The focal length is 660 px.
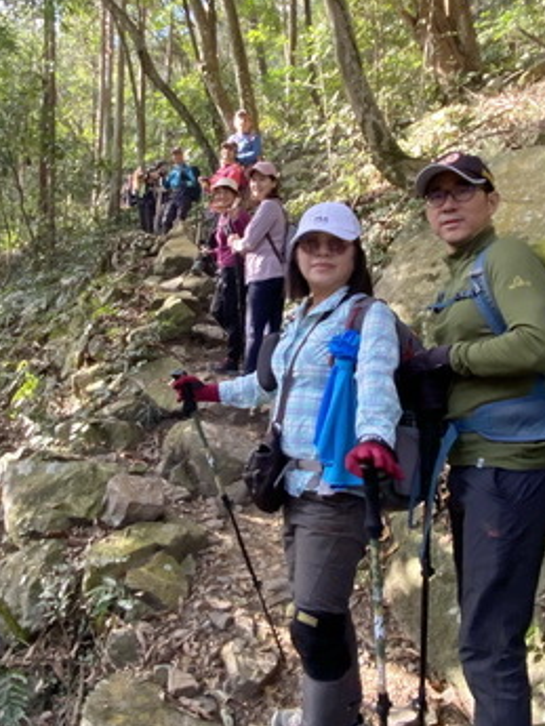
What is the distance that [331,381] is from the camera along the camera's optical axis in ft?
8.46

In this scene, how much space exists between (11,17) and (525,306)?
1452cm

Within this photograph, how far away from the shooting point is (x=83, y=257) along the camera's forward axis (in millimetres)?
11928

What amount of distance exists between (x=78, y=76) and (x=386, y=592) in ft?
109

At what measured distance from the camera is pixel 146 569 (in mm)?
4490

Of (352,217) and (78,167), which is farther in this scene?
(78,167)

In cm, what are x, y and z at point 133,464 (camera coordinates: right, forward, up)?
(-123, 591, -88)

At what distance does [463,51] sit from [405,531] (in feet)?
28.0

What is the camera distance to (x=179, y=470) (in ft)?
18.5

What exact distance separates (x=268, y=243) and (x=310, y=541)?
3.77m

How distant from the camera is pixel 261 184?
6.10m

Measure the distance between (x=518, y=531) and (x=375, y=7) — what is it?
32.6 ft

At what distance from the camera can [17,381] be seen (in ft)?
25.9

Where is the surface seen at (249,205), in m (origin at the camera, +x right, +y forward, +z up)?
(-0.24, 6.84, 1.67)

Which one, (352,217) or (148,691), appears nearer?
(352,217)

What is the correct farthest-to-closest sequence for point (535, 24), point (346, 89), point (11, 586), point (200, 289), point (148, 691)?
1. point (535, 24)
2. point (200, 289)
3. point (346, 89)
4. point (11, 586)
5. point (148, 691)

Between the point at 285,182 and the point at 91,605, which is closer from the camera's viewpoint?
the point at 91,605

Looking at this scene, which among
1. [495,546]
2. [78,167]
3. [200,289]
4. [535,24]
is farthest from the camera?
[78,167]

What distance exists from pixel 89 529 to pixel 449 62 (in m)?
8.93

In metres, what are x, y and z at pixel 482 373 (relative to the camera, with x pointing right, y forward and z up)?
(0.73, 2.33, -0.03)

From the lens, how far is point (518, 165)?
6379 mm

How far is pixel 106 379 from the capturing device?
711cm

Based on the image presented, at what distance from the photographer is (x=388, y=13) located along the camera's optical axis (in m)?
10.2
